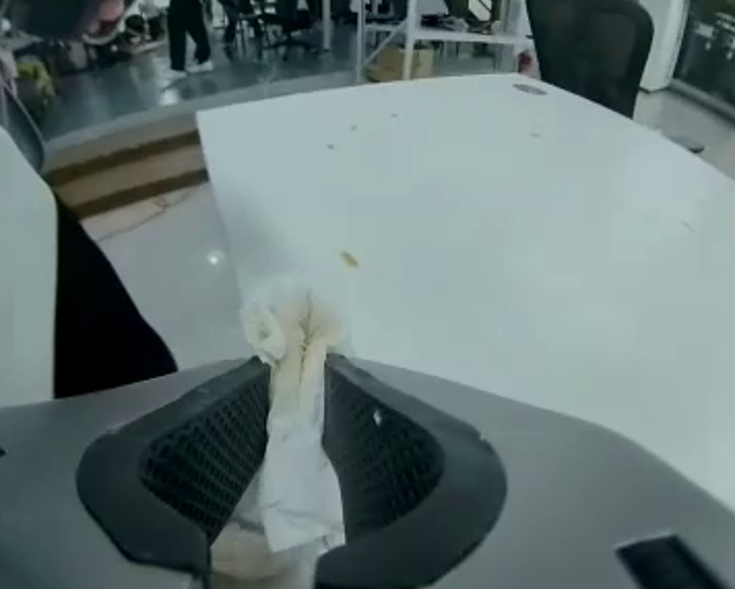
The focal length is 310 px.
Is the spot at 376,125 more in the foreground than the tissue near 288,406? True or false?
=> False.
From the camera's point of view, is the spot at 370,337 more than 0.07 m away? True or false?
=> True.
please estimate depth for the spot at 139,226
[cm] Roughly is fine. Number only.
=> 125
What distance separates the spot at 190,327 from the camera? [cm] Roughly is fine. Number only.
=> 105
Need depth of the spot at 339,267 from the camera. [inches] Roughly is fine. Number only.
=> 7
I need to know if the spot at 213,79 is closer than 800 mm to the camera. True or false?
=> False.
